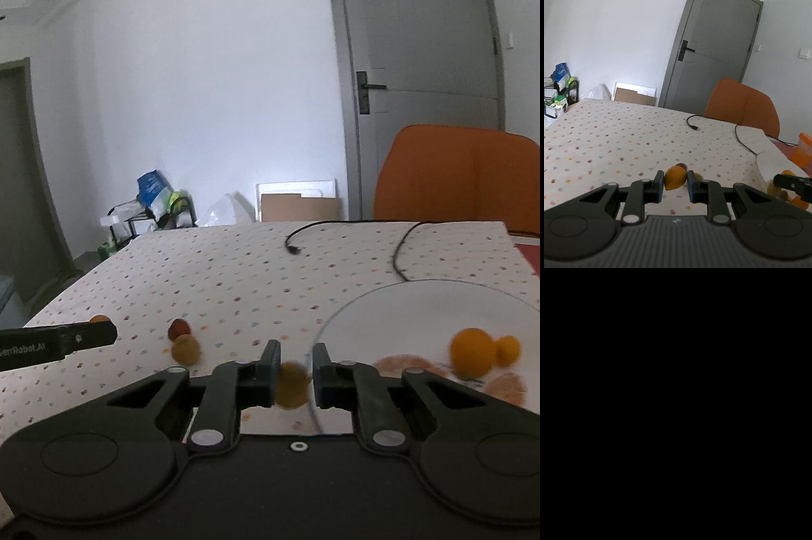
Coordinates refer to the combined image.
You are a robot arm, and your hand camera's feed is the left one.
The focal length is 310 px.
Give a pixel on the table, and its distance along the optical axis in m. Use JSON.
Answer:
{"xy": [249, 266], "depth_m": 0.415}

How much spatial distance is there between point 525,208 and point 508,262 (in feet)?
1.061

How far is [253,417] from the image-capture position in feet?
0.679

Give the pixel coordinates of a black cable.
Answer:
(395, 261)

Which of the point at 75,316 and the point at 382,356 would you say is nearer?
the point at 382,356

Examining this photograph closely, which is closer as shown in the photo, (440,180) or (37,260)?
(440,180)

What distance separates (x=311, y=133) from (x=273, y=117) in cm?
22.9

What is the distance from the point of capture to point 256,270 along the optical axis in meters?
0.398

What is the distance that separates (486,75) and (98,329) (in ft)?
5.924

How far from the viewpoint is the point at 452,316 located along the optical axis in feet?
0.768

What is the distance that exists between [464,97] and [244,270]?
1532 mm

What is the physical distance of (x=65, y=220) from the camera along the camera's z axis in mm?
2420

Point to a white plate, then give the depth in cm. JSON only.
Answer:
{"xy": [415, 307], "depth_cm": 24.6}

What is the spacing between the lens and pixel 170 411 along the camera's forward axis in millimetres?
73

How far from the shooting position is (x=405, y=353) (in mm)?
224

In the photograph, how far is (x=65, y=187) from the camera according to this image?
2.236 meters

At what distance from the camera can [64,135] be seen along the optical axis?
1.982 meters

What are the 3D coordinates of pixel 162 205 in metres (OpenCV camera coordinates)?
(-0.668, -0.398, 1.836)

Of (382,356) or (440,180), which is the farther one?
(440,180)

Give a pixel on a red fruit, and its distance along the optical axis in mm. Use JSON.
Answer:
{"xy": [178, 328], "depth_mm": 288}

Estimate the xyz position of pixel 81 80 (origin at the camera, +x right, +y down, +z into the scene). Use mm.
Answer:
(-1473, -1426, 1721)
